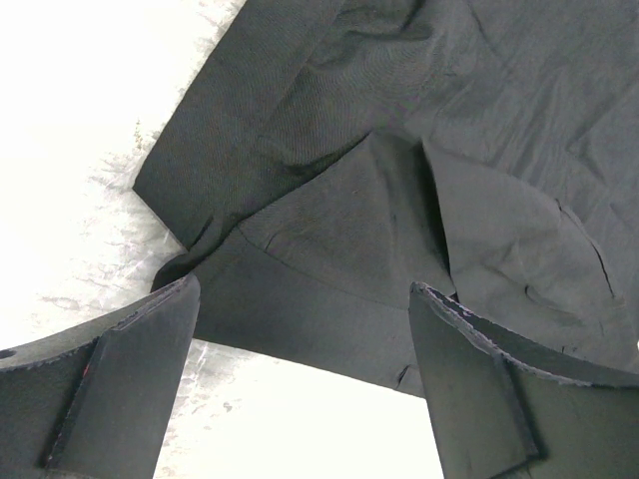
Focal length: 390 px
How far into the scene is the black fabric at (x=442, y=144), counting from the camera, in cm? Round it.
The z-distance from the camera to the black fabric at (x=442, y=144) is 29 cm.

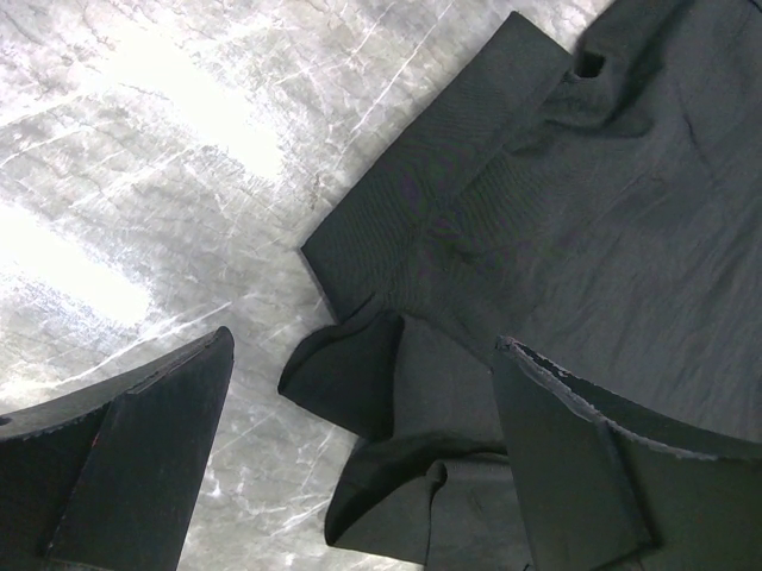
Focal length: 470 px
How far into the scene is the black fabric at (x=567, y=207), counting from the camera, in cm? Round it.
The z-distance from the camera to the black fabric at (x=567, y=207) is 25 cm.

